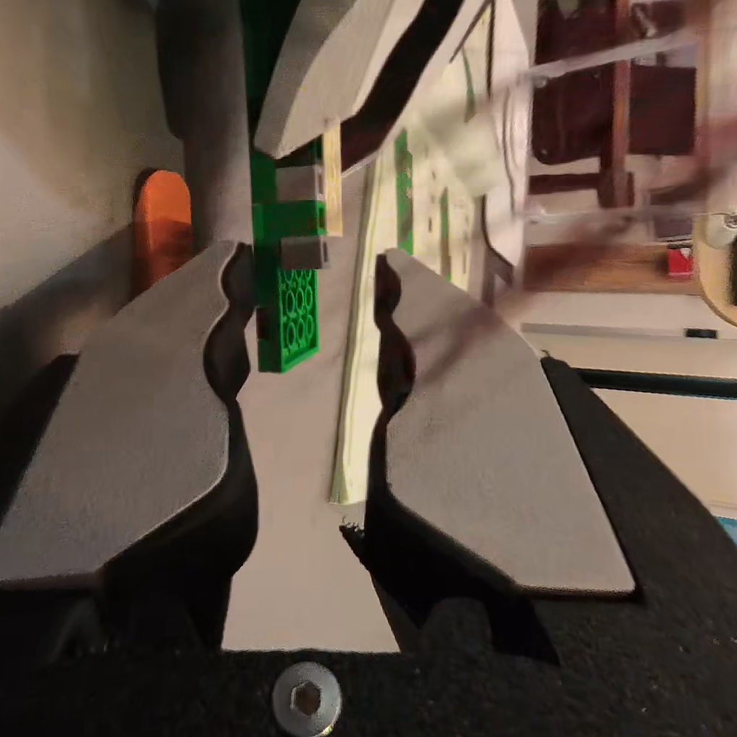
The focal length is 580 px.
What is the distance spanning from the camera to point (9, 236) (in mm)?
104

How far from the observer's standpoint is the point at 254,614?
0.652ft

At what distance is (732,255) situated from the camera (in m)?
0.449

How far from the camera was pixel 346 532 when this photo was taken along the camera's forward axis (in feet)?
0.846

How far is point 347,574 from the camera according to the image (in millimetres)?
266

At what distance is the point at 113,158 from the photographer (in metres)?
0.124

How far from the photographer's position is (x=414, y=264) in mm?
117

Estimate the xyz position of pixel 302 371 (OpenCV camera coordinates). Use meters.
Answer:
(-0.026, -0.001, 0.217)

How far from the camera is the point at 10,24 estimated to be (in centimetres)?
9.8

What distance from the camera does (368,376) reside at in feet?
0.881

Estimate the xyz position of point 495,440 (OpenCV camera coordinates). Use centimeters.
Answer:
(1.6, 0.9, 8.3)

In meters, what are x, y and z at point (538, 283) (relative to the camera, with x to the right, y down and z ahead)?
(0.715, -0.386, 2.580)
